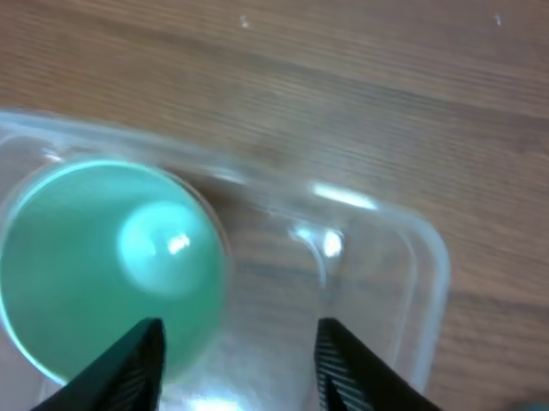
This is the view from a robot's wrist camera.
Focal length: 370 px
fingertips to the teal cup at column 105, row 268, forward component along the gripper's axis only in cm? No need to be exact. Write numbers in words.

Five centimetres

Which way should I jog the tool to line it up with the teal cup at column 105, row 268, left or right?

Left

